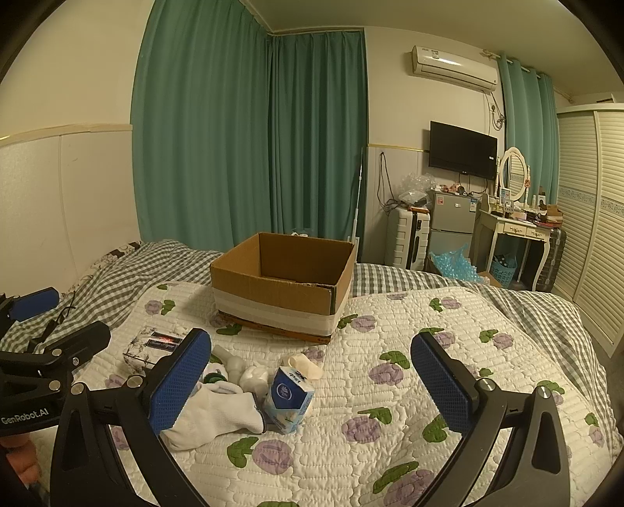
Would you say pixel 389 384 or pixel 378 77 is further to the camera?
pixel 378 77

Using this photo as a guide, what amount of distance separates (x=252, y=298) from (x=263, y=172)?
73.84 inches

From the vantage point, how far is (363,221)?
7.128 feet

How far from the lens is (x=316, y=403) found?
28.2 centimetres

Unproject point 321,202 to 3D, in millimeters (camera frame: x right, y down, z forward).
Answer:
(100, -554, 2223)

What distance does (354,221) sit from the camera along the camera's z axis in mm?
2142

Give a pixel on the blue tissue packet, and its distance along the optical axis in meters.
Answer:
(288, 398), 0.236 meters

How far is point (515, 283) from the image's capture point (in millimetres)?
1747

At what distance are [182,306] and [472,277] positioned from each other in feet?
5.263

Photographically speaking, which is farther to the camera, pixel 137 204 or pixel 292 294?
pixel 137 204

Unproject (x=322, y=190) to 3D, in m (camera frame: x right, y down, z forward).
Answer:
(0.103, -0.660, 2.176)

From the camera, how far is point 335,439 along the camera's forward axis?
22.2cm

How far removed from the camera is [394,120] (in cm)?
178.8

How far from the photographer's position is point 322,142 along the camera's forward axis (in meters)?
2.018

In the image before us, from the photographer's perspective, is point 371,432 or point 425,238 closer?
point 371,432

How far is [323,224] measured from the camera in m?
2.288

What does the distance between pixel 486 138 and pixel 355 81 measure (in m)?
1.325

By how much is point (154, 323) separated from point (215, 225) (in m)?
1.122
